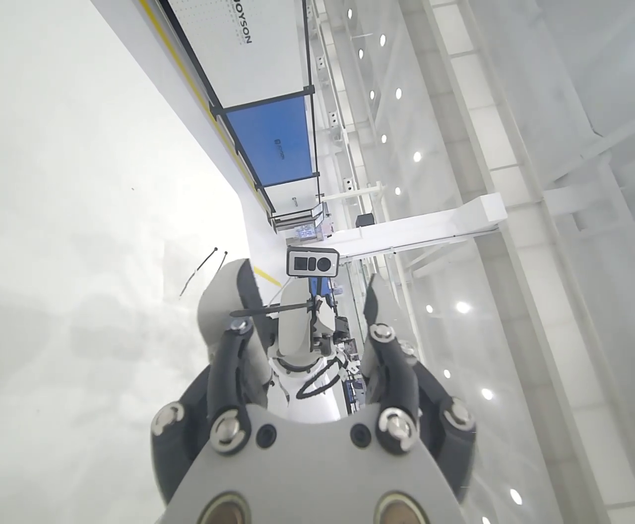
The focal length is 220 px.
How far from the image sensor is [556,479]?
9.042 ft

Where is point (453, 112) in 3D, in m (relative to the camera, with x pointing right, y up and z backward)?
(2.243, 2.370, -3.421)

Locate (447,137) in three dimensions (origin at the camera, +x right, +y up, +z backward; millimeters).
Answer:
(2242, 2070, -3554)

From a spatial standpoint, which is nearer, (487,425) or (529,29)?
(529,29)

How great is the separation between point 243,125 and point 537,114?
11.312 feet

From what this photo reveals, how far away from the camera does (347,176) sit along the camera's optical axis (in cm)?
471.4

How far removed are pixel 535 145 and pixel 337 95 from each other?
11.826 feet

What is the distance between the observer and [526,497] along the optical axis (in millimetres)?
3083

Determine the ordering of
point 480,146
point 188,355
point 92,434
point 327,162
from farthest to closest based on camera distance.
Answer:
point 327,162 → point 480,146 → point 188,355 → point 92,434

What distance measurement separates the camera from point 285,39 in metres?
1.381

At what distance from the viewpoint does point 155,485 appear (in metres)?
0.218

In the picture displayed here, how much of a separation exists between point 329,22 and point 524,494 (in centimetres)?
876.2

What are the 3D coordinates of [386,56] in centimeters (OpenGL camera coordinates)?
(145.5, 389.4, -410.5)

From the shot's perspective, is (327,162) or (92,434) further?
(327,162)

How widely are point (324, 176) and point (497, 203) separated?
298.5 cm

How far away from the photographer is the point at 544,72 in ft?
8.276

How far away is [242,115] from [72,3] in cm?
185.2

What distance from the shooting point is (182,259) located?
1.153 ft

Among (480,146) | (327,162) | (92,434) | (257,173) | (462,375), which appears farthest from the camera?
(327,162)

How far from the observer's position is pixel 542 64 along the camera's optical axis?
2.526 metres

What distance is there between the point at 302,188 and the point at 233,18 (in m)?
1.724

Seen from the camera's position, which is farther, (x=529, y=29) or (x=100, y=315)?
(x=529, y=29)

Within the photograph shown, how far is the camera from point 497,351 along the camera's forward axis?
321.2 cm
